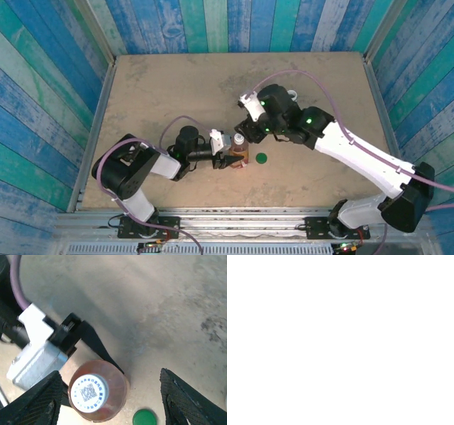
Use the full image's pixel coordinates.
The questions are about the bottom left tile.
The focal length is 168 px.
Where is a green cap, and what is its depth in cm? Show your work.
Position in the image: (144, 417)
Opposite edges: (133, 416), (156, 416)
Size in pixels = 156 - 133 = 23 px
Actual size ≈ 3.9 cm
Distance from the camera = focal length * actual size / size in pixels = 168 * 3.9 / 23 = 28.5 cm
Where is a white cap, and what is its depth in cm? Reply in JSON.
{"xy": [88, 392], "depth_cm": 13.7}
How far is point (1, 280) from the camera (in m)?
0.150
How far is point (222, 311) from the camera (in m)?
0.339
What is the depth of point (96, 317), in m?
0.360
